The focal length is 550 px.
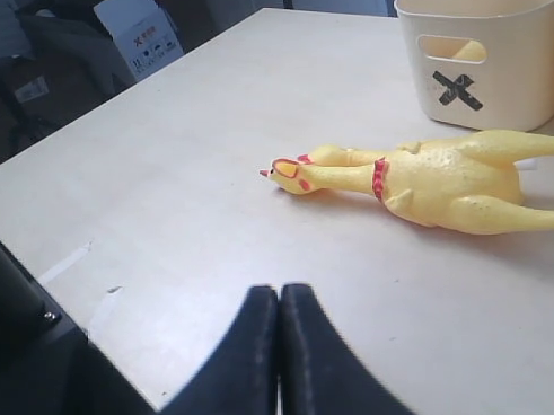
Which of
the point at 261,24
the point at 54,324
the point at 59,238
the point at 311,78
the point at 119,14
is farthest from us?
the point at 119,14

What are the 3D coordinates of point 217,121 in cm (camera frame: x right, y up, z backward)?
(-9.2, 13.3, -85.0)

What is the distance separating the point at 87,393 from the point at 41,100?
165.3 centimetres

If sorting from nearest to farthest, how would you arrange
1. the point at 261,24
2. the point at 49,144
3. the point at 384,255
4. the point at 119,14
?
the point at 384,255, the point at 49,144, the point at 261,24, the point at 119,14

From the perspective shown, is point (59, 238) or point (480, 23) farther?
point (59, 238)

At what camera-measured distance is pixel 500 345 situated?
0.425 m

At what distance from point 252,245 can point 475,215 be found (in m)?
0.234

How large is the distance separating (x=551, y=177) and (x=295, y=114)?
36.2cm

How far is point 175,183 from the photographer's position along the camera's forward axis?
74.4 centimetres

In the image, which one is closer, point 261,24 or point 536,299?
point 536,299

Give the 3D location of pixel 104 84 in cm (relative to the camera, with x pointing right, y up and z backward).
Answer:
(-63.4, 45.4, -202.8)

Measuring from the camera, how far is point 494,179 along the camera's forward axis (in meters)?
0.466

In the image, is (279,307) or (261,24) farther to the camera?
(261,24)

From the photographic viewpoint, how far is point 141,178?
0.779 meters

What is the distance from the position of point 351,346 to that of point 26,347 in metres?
0.320

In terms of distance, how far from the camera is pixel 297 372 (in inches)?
3.31

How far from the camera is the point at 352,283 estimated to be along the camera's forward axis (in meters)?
0.513

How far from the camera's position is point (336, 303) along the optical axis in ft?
1.640

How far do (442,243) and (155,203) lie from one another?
371mm

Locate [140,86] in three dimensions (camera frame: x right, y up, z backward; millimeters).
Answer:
(-264, 235, -1065)

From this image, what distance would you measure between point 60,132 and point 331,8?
3.117 feet

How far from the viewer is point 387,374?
0.433 metres

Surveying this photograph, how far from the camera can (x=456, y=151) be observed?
0.487m
